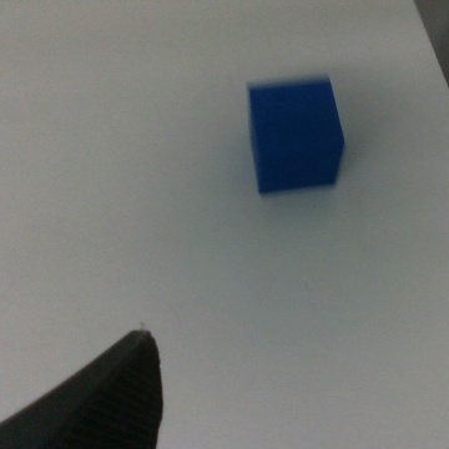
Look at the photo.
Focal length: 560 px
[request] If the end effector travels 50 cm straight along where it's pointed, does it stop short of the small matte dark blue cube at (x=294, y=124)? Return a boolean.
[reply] False
